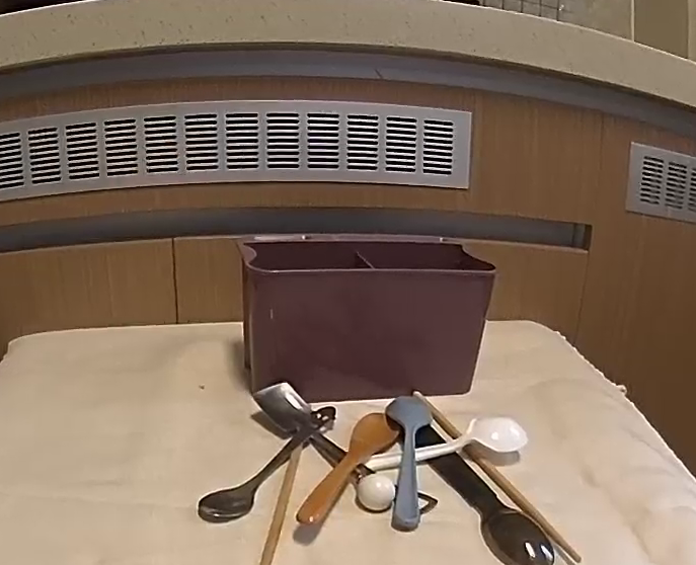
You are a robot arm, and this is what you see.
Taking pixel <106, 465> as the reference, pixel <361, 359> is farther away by 10 centimeters.
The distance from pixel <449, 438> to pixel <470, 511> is 8 centimeters.
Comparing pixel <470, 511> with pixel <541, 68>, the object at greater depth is pixel <541, 68>.
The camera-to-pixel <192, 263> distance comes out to 59 centimeters.
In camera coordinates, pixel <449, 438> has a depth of 42 centimeters.
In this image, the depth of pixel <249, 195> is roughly 59 centimeters.
